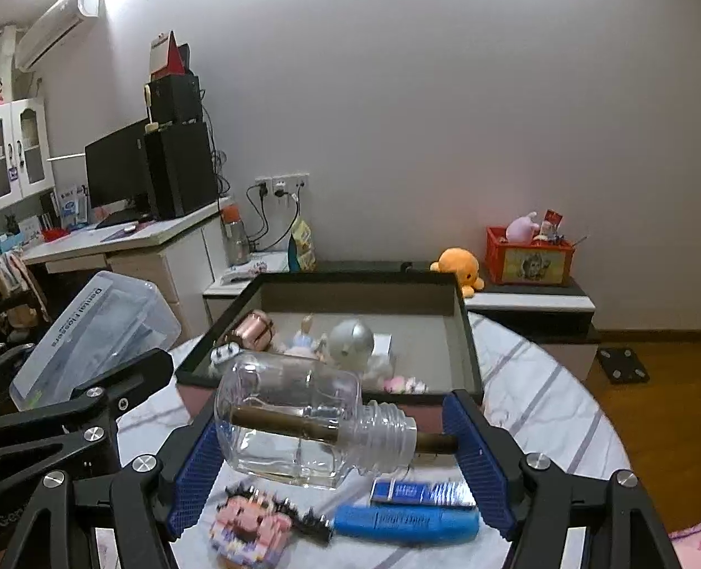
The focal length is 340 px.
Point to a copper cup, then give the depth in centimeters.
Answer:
(251,331), 37.7 centimeters

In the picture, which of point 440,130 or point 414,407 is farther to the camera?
point 440,130

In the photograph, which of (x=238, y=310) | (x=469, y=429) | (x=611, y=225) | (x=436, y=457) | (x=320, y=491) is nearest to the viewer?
(x=469, y=429)

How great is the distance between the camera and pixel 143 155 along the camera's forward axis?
42.23 inches

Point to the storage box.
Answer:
[466, 348]

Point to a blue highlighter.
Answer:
(405,523)

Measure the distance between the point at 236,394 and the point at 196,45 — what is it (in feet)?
5.557

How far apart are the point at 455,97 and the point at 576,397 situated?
1203mm

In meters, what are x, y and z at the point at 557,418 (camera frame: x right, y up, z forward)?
(0.198, -0.122, 0.263)

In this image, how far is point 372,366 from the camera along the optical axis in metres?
0.302

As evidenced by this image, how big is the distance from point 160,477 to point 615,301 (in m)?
1.856

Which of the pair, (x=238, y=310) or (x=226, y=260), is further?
(x=226, y=260)

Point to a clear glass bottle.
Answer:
[301, 426]

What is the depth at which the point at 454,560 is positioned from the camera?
164 mm

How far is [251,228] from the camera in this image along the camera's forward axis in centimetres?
149.9

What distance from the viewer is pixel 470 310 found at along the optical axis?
42.72 inches

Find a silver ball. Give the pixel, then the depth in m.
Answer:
[352, 340], 0.301 m

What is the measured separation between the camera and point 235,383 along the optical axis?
0.306 feet

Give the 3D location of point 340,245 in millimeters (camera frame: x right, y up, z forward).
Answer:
(-44, 169, 1481)

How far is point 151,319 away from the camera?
12.9cm

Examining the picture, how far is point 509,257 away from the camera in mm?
1149

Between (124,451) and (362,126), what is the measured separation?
1.294 m

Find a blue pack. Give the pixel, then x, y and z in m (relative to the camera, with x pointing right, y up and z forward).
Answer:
(422, 493), at (0.053, -0.149, 0.209)
